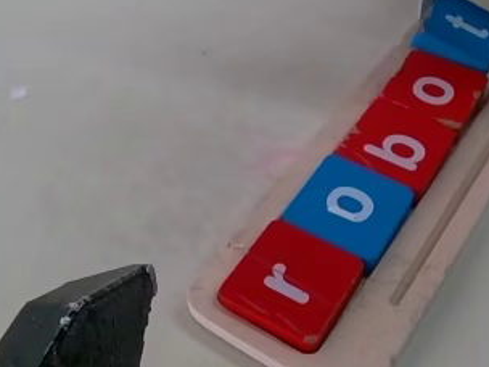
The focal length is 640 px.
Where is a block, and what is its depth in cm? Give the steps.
Location: (349, 205)
Edges: (310, 180), (395, 235)
Size in pixels = sqrt((395 - 310)^2 + (235 - 180)^2) = 101 px
True size: about 3.2 cm
Depth = focal length * true size / size in pixels = 640 * 3.2 / 101 = 20.3 cm
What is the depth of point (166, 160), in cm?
20.9
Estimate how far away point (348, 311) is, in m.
0.178
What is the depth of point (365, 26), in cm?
25.3
